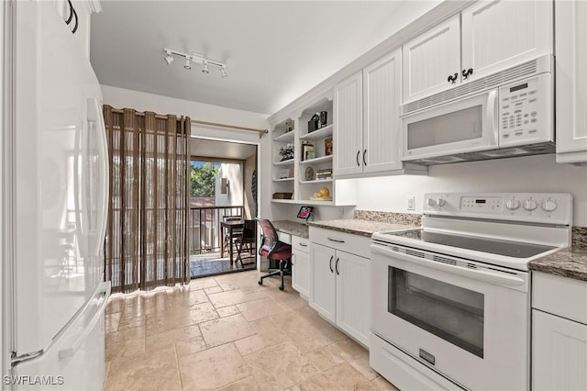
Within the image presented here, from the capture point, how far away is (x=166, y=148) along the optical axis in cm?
331

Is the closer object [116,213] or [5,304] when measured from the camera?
[5,304]

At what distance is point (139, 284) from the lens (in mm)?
3186

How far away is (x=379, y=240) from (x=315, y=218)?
189 centimetres

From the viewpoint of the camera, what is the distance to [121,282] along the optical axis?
10.1ft

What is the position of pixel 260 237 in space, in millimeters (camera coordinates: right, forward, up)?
(-539, 4219, -690)

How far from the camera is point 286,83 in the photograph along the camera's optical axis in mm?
3174

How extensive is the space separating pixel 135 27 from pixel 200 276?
3.09 metres

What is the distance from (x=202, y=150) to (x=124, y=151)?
2.20 m

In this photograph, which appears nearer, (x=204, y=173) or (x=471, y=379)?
(x=471, y=379)

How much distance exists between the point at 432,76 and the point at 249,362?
2.41 meters

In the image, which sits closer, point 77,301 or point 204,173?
point 77,301

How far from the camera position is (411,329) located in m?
1.53

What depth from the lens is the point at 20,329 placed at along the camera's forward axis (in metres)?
0.65

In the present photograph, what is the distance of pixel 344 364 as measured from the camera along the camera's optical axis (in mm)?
1860

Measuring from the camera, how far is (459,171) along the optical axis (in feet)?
6.28

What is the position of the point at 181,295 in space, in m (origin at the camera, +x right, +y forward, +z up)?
(-1.39, 3.16, -1.23)

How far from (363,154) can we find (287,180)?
1.88m

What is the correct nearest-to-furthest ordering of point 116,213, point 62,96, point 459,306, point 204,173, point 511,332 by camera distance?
point 62,96
point 511,332
point 459,306
point 116,213
point 204,173

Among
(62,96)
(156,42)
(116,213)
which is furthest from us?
(116,213)

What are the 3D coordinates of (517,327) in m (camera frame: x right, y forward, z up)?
(0.96, 1.09, -0.56)

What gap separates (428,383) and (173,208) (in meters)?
3.15

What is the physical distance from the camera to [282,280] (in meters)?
3.36
